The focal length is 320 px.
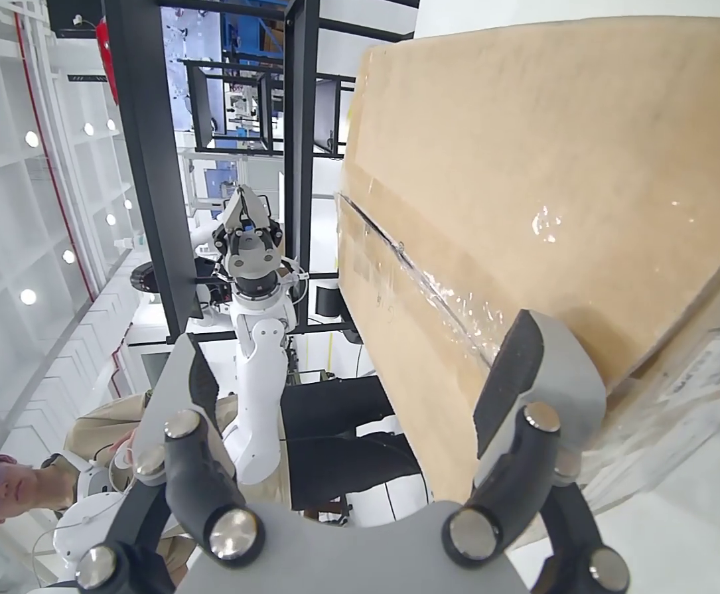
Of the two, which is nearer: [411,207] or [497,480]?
[497,480]

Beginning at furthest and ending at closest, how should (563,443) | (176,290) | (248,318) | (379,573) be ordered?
(176,290) → (248,318) → (563,443) → (379,573)

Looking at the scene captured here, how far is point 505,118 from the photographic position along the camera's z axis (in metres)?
0.125

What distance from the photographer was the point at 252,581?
51 millimetres

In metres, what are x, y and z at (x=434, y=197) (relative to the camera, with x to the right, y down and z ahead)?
(0.039, -0.052, 0.171)

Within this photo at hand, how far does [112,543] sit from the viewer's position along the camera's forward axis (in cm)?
6.5

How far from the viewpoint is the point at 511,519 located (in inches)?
2.32

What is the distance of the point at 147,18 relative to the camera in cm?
65.1

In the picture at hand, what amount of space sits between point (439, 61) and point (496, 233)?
0.102 m

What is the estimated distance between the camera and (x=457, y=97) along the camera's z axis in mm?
150

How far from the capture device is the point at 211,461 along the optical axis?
0.071 metres

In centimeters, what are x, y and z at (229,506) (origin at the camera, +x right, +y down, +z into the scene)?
(-2.6, 4.2, 6.3)

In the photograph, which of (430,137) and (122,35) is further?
(122,35)

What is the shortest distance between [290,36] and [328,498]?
1.210 meters

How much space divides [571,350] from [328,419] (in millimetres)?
922

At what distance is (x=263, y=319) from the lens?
501mm

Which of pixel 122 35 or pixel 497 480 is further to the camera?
pixel 122 35

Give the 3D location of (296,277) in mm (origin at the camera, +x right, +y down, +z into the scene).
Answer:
(-107, -26, 518)

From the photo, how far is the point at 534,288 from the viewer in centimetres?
11.7

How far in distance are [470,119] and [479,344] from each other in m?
0.104

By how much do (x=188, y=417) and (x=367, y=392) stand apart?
3.102ft

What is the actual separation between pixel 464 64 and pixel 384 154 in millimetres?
99

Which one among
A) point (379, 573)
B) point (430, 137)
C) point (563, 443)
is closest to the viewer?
point (379, 573)
